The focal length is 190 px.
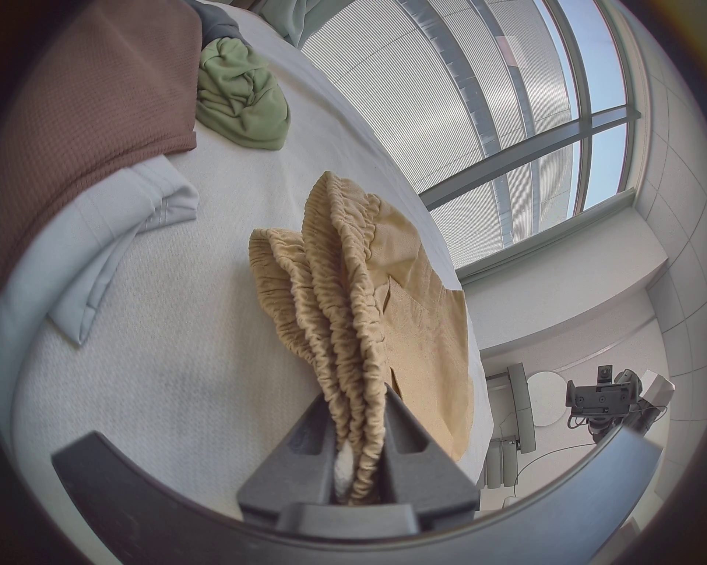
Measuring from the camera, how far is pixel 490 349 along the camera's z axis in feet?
5.436

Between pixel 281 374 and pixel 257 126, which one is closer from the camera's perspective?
pixel 281 374

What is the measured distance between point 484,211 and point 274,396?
6.061 feet

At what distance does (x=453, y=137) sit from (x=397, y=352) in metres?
1.423

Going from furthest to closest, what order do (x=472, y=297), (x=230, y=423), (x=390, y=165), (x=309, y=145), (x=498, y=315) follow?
1. (x=472, y=297)
2. (x=498, y=315)
3. (x=390, y=165)
4. (x=309, y=145)
5. (x=230, y=423)

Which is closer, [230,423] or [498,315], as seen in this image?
[230,423]

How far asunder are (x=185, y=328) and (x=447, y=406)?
0.895ft

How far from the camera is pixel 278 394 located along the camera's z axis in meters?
0.082

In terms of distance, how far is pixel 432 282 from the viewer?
0.729 feet

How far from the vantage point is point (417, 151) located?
41.67 inches

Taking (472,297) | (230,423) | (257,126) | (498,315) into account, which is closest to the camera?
(230,423)

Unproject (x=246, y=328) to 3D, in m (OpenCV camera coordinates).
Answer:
(-0.052, 0.022, 0.084)

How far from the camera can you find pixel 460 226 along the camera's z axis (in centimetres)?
151.5

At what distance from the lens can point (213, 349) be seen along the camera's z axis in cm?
6.8

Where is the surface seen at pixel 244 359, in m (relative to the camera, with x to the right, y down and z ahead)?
(-0.050, 0.036, 0.077)

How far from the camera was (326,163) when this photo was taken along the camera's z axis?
0.691 feet

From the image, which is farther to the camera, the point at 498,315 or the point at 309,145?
the point at 498,315

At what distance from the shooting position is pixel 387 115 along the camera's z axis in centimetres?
85.7

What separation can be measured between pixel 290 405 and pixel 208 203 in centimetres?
11.7

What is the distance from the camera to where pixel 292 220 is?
0.136 metres

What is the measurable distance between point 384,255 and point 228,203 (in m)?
0.097

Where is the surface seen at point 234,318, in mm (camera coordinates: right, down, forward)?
(-56, 17, 80)

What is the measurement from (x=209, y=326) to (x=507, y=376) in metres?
2.751
